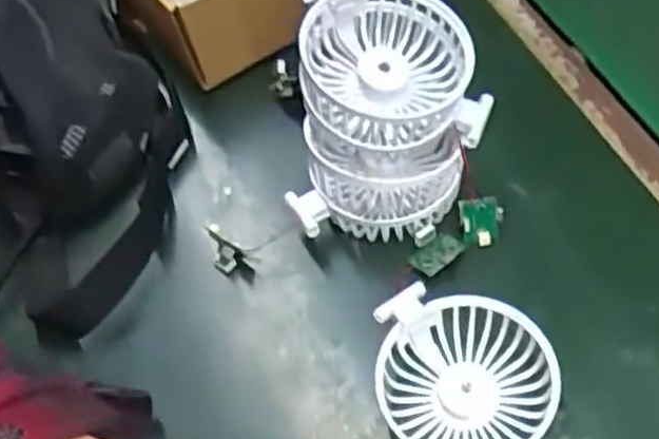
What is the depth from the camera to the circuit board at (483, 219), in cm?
44.1
